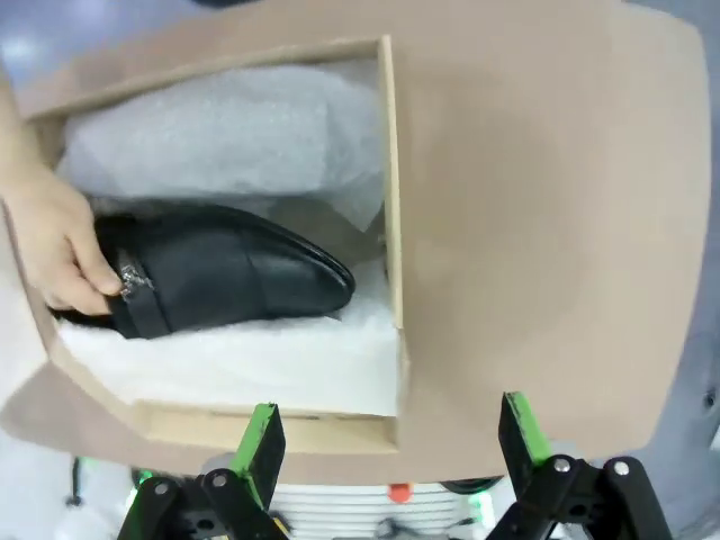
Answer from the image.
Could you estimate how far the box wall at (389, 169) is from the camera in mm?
261 mm, roughly.

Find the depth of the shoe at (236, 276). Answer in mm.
The camera is 288 mm from the shoe at (236, 276).

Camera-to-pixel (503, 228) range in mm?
Maybe 365 mm.

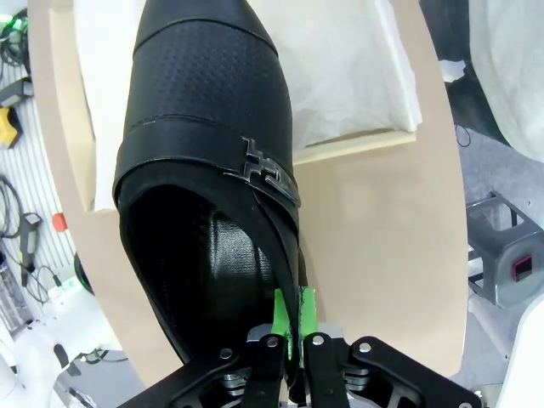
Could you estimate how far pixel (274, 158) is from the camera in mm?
116 mm, roughly.

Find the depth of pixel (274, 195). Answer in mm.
The camera is 106 mm from pixel (274, 195).

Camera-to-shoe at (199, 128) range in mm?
Maybe 100 mm.

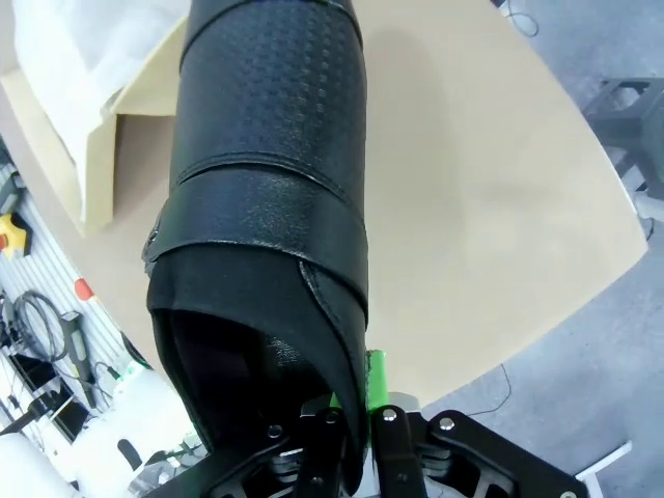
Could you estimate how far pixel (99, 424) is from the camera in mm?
447 mm, roughly.

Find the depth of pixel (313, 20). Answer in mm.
The camera is 111 mm from pixel (313, 20).

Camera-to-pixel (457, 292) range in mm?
Maybe 329 mm.

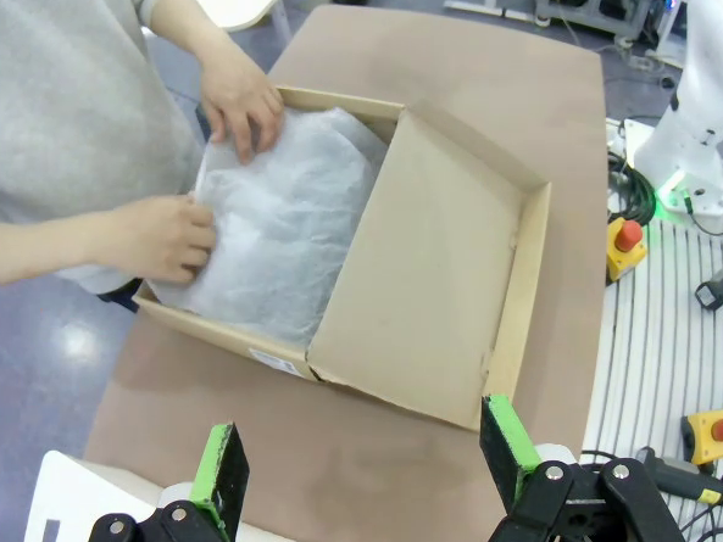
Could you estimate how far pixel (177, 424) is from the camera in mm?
480 mm, roughly.

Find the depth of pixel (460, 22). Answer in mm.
The camera is 756 mm from pixel (460, 22).

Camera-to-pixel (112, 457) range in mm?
Maybe 466 mm.

